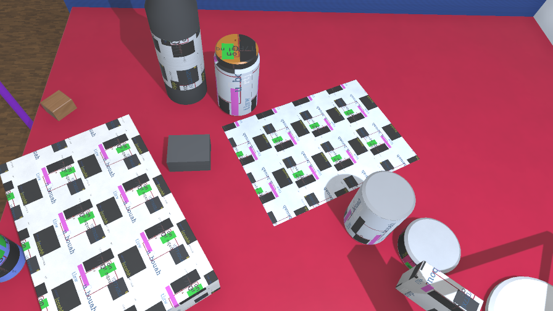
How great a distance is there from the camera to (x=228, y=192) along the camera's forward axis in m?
0.59

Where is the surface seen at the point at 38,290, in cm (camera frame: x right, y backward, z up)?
(-28.7, -43.5, -16.3)

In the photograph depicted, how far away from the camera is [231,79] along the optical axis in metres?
0.58

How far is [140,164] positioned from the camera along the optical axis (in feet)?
1.75

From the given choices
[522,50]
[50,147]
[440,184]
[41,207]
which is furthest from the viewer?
[522,50]

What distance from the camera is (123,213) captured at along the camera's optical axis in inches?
19.43

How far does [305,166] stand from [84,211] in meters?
0.34

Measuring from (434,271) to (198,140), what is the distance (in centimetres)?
39.9

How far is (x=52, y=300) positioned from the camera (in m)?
0.43

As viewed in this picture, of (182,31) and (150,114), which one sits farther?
(150,114)

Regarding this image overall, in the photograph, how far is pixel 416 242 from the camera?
532 millimetres

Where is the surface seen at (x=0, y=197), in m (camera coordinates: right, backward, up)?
(-1.056, -1.379, -0.159)

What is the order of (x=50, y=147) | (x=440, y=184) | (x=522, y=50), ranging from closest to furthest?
(x=50, y=147) → (x=440, y=184) → (x=522, y=50)

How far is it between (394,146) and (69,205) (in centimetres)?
53.4

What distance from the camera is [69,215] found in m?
0.49

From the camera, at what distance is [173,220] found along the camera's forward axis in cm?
49.4

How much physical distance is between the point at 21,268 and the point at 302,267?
1.282ft

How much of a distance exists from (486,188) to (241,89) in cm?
45.9

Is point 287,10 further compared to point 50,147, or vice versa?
point 287,10

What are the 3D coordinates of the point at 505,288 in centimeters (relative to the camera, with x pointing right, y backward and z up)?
(33.3, -52.4, -19.3)

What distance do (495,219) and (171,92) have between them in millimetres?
600

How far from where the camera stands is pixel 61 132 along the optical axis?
620 mm

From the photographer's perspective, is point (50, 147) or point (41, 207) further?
point (50, 147)
